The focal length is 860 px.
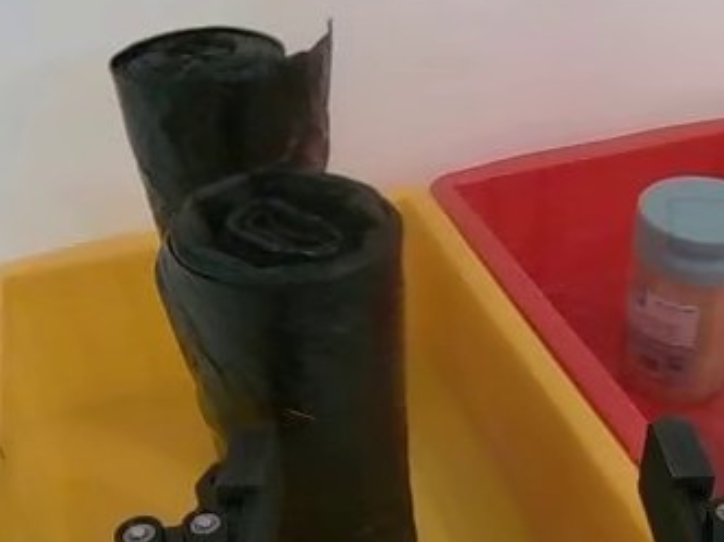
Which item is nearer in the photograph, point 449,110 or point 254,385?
point 254,385

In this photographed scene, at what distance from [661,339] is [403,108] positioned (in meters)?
0.172

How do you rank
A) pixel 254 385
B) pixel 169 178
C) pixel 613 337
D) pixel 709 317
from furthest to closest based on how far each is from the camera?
pixel 613 337
pixel 709 317
pixel 169 178
pixel 254 385

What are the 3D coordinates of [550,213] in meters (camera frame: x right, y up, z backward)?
(0.092, 0.028, -0.417)

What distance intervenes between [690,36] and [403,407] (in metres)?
0.341

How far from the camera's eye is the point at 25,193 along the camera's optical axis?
1.309 ft

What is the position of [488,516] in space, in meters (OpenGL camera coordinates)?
(0.049, -0.095, -0.321)

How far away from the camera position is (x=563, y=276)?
0.429 meters

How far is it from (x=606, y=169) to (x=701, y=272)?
4.49 inches

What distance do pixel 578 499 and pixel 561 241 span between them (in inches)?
7.31

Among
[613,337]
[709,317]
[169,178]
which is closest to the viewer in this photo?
[169,178]

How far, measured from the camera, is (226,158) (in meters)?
0.257

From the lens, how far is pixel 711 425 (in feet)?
1.143

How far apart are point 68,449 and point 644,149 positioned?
11.84 inches

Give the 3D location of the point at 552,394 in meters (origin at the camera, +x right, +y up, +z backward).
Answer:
(0.062, -0.040, -0.272)

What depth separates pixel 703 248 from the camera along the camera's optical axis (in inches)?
12.30

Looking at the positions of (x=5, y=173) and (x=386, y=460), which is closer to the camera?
(x=386, y=460)

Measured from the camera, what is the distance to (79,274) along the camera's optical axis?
0.374m

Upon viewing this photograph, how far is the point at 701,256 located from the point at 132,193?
0.251m

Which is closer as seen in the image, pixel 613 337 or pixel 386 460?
pixel 386 460

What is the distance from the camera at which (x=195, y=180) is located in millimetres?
259

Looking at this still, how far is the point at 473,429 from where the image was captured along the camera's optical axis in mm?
356

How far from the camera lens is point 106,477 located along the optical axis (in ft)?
1.185
